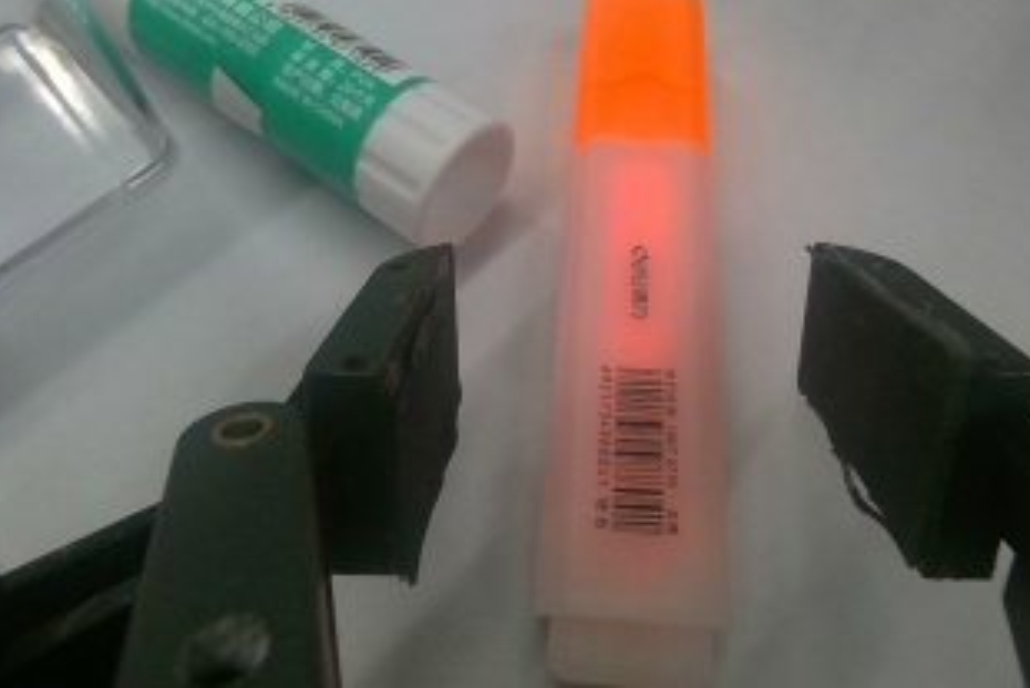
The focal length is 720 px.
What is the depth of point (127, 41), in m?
0.135
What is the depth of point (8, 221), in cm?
12.9
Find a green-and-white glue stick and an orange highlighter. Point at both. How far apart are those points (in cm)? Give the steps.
Green-and-white glue stick: at (287, 68), depth ≈ 11.9 cm
Orange highlighter: at (636, 353), depth ≈ 10.5 cm
Offset in the image plane ≈ 7.2 cm
Depth offset = 11.9 - 10.5 = 1.4 cm
Distance = √(offset in the image plane² + depth offset²) = √(7.2² + 1.4²) = 7.3 cm
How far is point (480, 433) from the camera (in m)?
0.114
